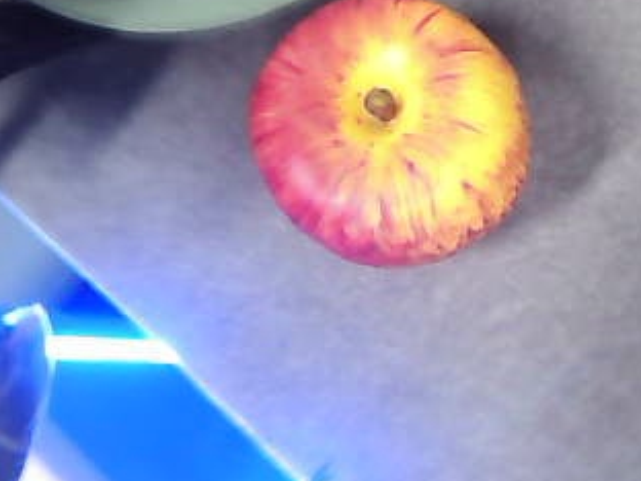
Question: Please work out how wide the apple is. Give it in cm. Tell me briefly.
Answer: Looks like 7 centimeters.

